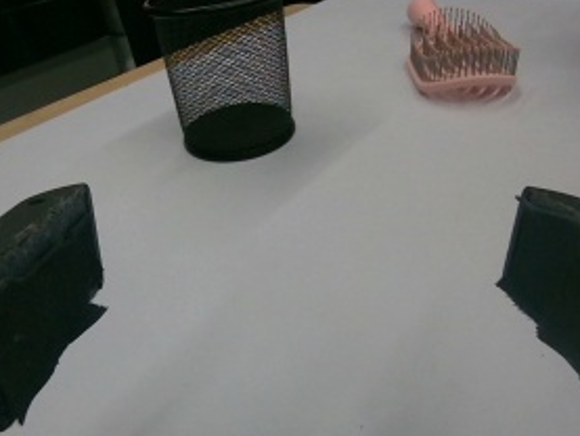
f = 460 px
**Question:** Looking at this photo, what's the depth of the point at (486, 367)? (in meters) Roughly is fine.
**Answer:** 0.17

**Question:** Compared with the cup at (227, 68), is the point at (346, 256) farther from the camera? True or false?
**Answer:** false

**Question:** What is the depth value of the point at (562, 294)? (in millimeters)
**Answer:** 82

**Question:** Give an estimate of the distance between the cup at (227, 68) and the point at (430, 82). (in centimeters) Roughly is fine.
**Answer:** 17

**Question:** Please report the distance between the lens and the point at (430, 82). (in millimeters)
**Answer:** 366

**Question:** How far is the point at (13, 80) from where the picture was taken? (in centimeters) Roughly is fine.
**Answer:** 154

